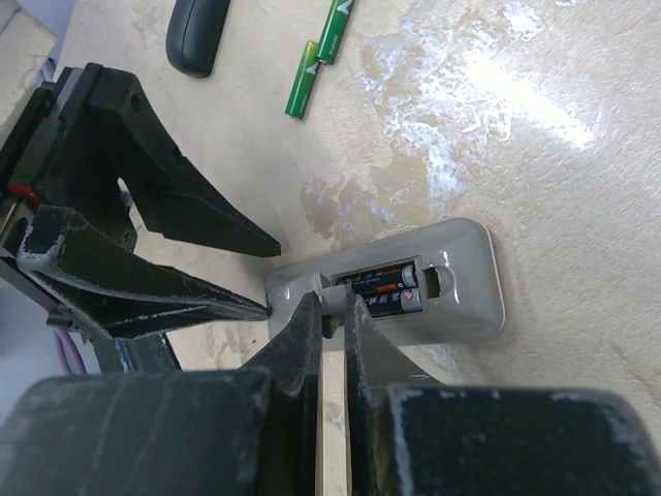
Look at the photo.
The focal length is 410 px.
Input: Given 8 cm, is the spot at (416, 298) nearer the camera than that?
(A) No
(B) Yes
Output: A
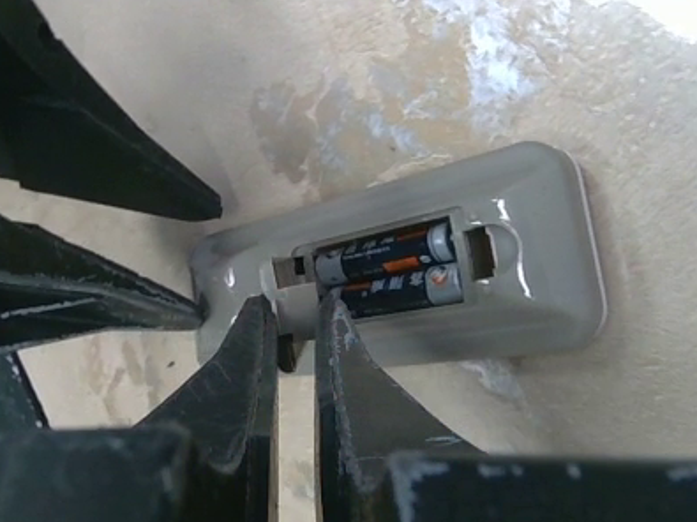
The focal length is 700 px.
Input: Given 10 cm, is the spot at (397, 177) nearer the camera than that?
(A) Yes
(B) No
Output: B
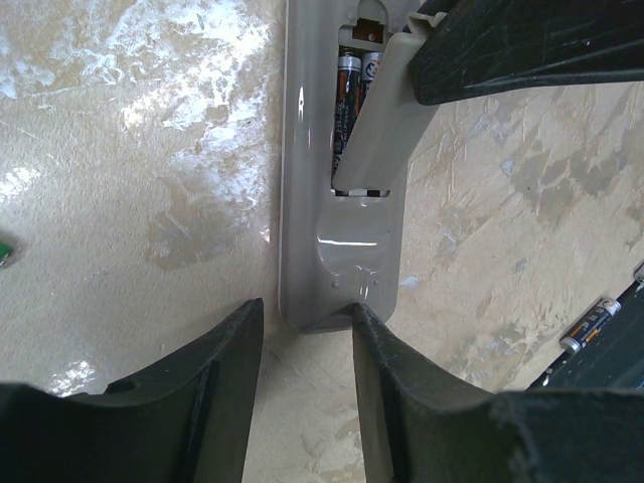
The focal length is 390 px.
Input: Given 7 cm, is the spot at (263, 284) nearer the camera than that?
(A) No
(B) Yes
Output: A
